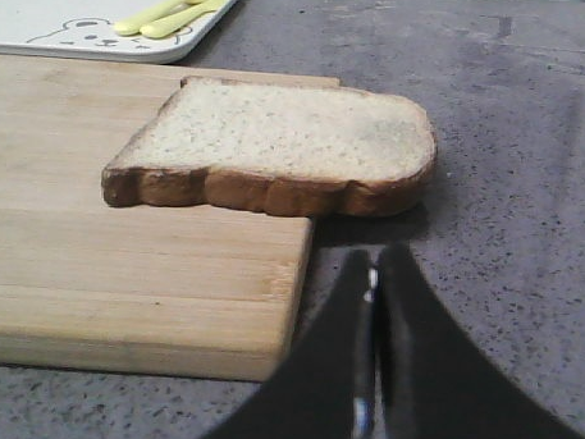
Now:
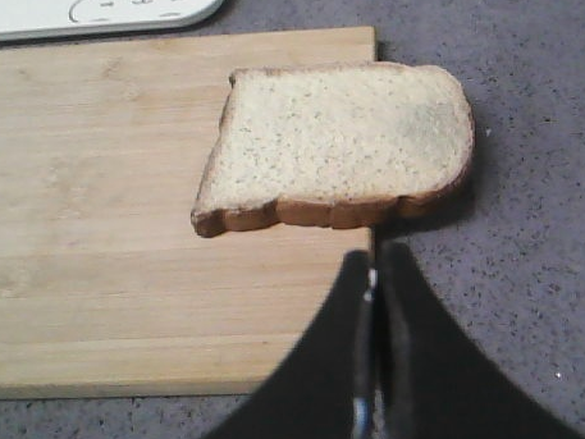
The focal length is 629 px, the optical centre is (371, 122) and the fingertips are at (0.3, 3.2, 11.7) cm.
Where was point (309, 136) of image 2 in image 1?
[257, 127]
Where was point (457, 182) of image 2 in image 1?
[415, 179]
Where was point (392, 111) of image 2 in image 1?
[351, 121]
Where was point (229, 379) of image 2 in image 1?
[102, 333]
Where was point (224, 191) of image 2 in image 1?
[149, 156]
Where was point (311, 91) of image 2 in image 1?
[267, 98]
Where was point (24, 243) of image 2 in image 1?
out of view
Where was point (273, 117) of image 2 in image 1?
[220, 110]
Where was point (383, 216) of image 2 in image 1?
[326, 205]
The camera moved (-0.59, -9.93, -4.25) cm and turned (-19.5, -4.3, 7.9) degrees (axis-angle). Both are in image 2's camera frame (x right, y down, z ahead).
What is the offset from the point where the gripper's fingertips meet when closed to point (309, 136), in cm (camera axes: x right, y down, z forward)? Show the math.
Same point in image 1: (257, 127)
Lens distortion: small
Without the rotation = (257, 127) rotated by (19.5, 4.3, -7.9) degrees = (287, -80)
Parallax in y = -80 - 136 = -216 px
Pixels from centre = -80 - 122 = -202 px
Depth = (focal length * move down - pixels from centre * move ahead) / parallax = (629 * (-9.93) - (-202) * (-4.25)) / (-216) = (-6245.97 - 858.5) / (-216) = -7104.47 / (-216) = 32.9 cm
Right of the camera = (x - centre x) * depth / focal length = (309 - 371) * 32.9 / 629 = -3.2 cm
Down from the camera = (y - centre y) * depth / focal length = (136 - 122) * 32.9 / 629 = 0.7 cm
Offset = (right, down, depth) - fingertips = (-3.2, 0.7, 32.9) - (0.3, 3.2, 11.7) = (-3.5, -2.5, 21.2) cm
Between the fingers? no
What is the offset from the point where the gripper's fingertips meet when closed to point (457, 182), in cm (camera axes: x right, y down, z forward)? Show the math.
Same point in image 1: (415, 179)
Lens distortion: small
Without the rotation = (415, 179) rotated by (19.5, 4.3, -7.9) degrees = (458, -49)
Parallax in y = -49 - 182 = -231 px
Pixels from centre = -49 - 122 = -171 px
Depth = (focal length * move down - pixels from centre * move ahead) / parallax = (629 * (-9.93) - (-171) * (-4.25)) / (-231) = (-6245.97 - 726.75) / (-231) = -6972.72 / (-231) = 30.2 cm
Right of the camera = (x - centre x) * depth / focal length = (457 - 371) * 30.2 / 629 = 4.1 cm
Down from the camera = (y - centre y) * depth / focal length = (182 - 122) * 30.2 / 629 = 2.9 cm
Offset = (right, down, depth) - fingertips = (4.1, 2.9, 30.2) - (0.3, 3.2, 11.7) = (3.8, -0.3, 18.5) cm
Between the fingers? no
